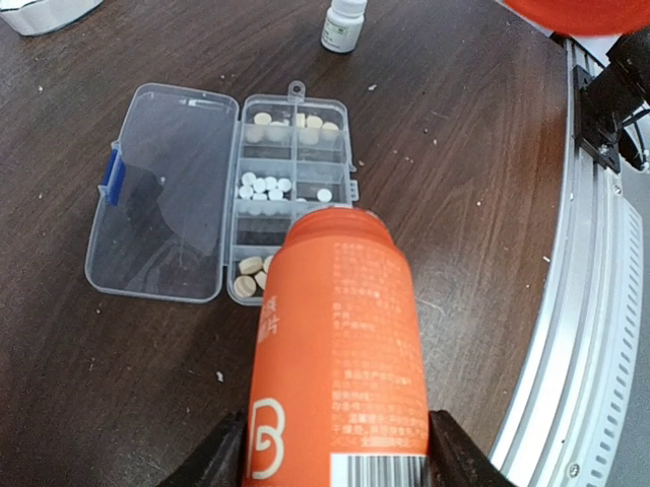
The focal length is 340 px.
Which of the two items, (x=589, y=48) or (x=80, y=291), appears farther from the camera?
(x=589, y=48)

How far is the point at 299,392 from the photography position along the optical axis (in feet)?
0.248

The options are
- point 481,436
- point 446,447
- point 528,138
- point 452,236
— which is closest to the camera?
point 446,447

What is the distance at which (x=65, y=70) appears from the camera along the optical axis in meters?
0.194

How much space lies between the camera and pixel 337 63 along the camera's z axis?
9.60 inches

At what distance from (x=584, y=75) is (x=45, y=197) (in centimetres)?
60.2

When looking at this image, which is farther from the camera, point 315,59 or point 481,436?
point 315,59

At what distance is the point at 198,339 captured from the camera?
15.6 cm

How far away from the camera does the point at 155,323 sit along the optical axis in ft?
0.504

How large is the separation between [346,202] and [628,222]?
11.94 inches

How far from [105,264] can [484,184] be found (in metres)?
0.251

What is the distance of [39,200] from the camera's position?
0.519ft

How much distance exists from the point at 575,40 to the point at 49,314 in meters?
0.747

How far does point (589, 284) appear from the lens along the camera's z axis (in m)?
0.221

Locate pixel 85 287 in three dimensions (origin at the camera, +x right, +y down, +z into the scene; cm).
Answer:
(-13.3, 1.8, 15.0)

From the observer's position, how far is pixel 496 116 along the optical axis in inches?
10.35

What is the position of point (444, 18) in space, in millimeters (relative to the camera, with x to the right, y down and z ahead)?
(126, -270, 315)

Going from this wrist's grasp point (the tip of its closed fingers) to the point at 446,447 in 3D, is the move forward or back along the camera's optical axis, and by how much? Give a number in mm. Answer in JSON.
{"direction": "back", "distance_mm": 21}

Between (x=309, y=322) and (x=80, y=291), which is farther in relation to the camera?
(x=80, y=291)

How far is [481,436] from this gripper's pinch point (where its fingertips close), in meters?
0.123

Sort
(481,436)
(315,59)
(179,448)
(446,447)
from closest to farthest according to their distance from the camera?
(446,447), (179,448), (481,436), (315,59)

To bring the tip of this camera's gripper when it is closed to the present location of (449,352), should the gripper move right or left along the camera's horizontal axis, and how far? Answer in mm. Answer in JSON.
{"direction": "right", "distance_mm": 64}

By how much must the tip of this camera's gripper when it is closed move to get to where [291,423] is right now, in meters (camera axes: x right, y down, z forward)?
(-0.011, -0.014, -0.022)

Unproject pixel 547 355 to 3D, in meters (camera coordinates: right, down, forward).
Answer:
(0.143, 0.068, 0.192)

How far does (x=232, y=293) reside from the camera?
0.164 meters

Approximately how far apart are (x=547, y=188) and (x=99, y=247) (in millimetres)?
326

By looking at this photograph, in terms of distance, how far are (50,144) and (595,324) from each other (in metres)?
0.420
